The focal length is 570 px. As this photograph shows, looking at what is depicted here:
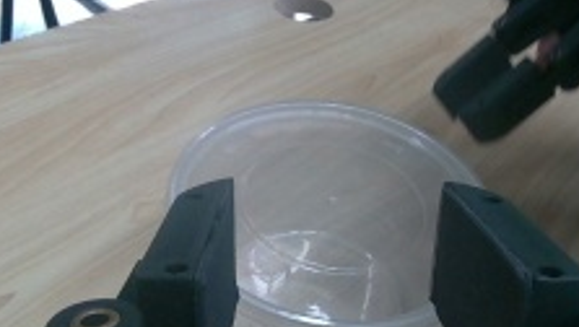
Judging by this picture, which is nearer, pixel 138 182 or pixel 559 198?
pixel 138 182

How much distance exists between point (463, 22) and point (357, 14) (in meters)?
0.092

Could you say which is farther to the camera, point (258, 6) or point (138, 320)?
point (258, 6)

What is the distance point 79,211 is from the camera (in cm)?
27.6

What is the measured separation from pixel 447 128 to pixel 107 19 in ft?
0.851

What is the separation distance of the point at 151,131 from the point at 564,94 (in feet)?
0.959

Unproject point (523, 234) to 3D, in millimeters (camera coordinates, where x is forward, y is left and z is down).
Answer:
(86, -36, 11)

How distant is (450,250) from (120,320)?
5.9 centimetres

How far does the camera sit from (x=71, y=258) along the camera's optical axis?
25.4 cm

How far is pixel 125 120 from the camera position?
1.103ft

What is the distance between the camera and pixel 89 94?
353 millimetres

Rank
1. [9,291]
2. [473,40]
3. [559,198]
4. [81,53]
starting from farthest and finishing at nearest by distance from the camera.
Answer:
[473,40] > [81,53] > [559,198] > [9,291]

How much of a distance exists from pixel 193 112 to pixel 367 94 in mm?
119

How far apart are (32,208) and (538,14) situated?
264 mm

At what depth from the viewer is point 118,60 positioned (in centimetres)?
38.7

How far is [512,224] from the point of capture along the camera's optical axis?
89 millimetres

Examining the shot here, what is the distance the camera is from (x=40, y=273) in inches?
9.65

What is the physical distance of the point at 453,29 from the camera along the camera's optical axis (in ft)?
1.561

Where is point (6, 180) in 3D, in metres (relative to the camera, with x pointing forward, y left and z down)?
(0.288, 0.145, 0.009)

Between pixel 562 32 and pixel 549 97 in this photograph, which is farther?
pixel 562 32

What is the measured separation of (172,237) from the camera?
0.086 meters

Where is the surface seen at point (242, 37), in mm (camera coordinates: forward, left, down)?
(430, 35, -93)

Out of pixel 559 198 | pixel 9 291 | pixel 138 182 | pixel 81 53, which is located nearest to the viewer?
pixel 9 291
